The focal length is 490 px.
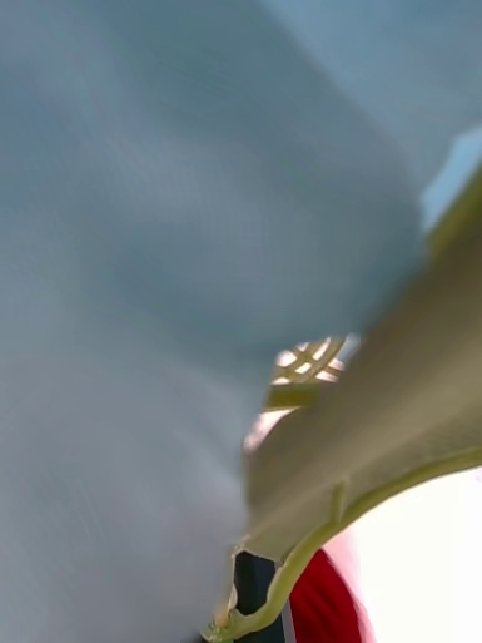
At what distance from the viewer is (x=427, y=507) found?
22.5cm

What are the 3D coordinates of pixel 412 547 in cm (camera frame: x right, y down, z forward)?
(7.8, 10.3, 23.1)

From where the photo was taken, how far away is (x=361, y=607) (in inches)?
9.46

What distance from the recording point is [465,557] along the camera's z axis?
225 mm

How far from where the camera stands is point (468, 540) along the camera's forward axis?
22.3 cm

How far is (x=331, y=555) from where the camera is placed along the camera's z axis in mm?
240

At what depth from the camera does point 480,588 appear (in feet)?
0.741

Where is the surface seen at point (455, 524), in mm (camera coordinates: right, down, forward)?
(94, 89, 223)

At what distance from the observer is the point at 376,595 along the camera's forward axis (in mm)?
241

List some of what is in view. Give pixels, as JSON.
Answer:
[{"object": "blurred blue hydrangea", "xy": [145, 216]}]

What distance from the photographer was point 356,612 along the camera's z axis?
23.8 cm
